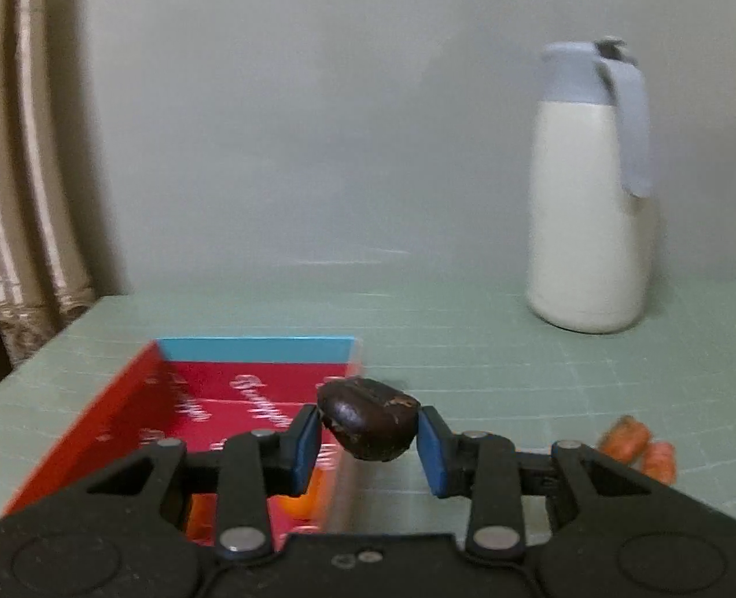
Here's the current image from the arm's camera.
Operator: Give me the depth of point [563, 308]. Report lengths in centimeters.
Robot: approx. 36.8 centimetres
Operator: Which is nearest the camera out of the red box seen at [110, 430] and the curtain seen at [17, 151]?
Robot: the red box
Operator: Verify: point [478, 150] has smaller depth from the camera than point [62, 440]. Write 1 for yes and 0 for no.
Robot: 0
